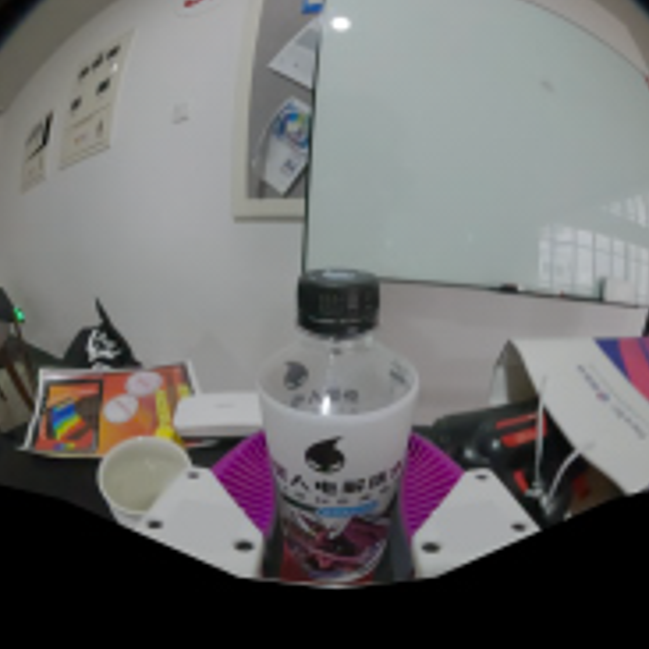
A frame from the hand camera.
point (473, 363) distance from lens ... 110cm.
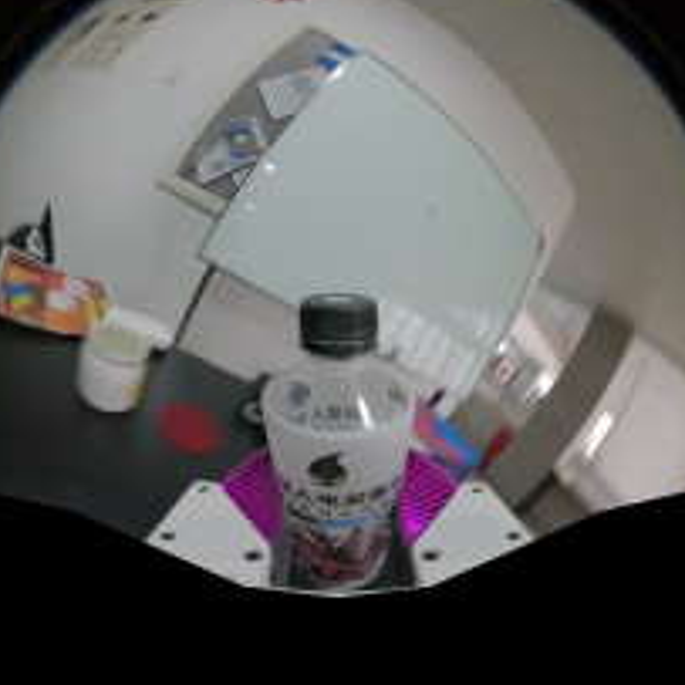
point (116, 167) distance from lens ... 76cm.
